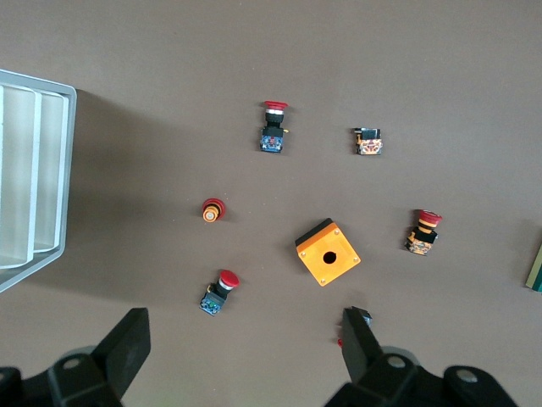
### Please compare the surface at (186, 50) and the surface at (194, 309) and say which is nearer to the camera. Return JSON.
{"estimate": "surface at (186, 50)"}

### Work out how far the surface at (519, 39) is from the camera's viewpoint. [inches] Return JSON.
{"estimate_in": 20.4}

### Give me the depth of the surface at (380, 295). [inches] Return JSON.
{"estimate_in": 24.3}

